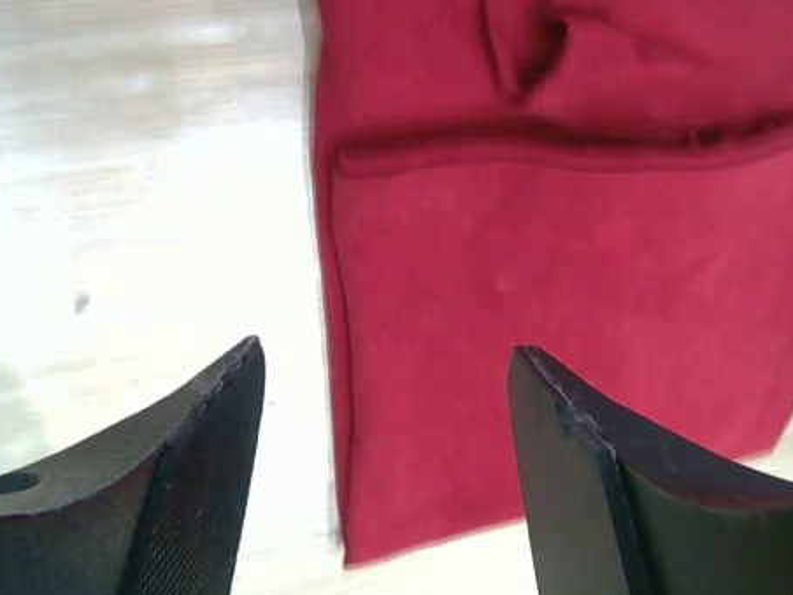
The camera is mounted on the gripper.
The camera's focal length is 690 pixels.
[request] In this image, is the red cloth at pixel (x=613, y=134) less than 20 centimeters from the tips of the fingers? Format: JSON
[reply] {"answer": true}
